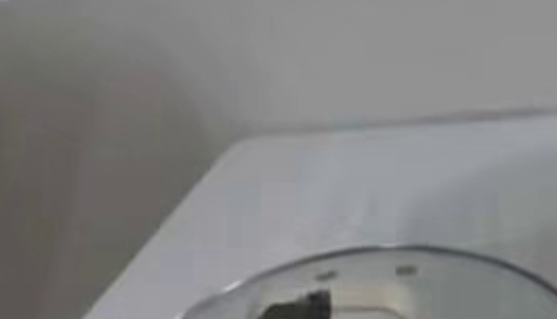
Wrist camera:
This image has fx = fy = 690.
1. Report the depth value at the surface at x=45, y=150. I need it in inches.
about 33.7 in
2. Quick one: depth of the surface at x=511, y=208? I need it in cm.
about 51.4 cm
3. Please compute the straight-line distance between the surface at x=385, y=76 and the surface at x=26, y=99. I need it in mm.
about 402 mm
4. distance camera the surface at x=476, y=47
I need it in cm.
about 65.9 cm
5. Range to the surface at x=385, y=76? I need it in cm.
about 70.0 cm
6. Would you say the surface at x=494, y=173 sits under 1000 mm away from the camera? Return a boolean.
true
